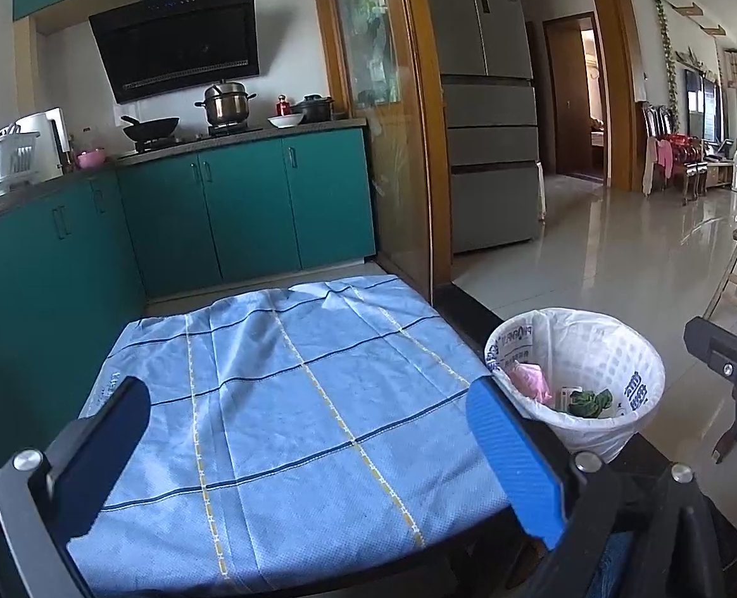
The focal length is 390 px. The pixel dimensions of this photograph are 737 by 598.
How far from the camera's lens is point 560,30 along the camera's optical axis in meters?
3.687

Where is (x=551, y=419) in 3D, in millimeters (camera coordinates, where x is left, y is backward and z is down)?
(-212, -394, 138)

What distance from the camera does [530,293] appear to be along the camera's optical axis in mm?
1715

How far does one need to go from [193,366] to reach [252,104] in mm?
2025

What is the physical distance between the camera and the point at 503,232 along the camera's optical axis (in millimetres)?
2169

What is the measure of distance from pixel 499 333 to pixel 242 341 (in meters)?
0.385

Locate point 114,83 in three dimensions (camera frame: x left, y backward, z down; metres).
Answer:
(1.396, -1.598, -1.215)

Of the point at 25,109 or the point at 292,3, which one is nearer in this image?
the point at 25,109

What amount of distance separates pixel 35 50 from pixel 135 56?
24.35 inches

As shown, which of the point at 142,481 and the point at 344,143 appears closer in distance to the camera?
the point at 142,481

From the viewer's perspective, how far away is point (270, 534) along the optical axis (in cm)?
27.9

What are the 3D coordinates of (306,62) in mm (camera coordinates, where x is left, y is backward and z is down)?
(336, -2059, -1453)

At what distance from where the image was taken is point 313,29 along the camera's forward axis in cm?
198.4

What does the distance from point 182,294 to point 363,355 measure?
5.412 ft

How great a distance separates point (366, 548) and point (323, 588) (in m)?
0.058

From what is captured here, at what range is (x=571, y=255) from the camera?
6.855 ft

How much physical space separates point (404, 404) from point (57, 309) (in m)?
1.001

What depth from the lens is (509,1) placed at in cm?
162.4

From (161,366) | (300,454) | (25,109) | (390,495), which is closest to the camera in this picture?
(390,495)

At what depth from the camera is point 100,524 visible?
259mm

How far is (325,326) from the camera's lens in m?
0.604

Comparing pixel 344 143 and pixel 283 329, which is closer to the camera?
pixel 283 329

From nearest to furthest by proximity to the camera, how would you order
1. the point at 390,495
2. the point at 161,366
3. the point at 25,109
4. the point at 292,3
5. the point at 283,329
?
1. the point at 390,495
2. the point at 161,366
3. the point at 283,329
4. the point at 25,109
5. the point at 292,3
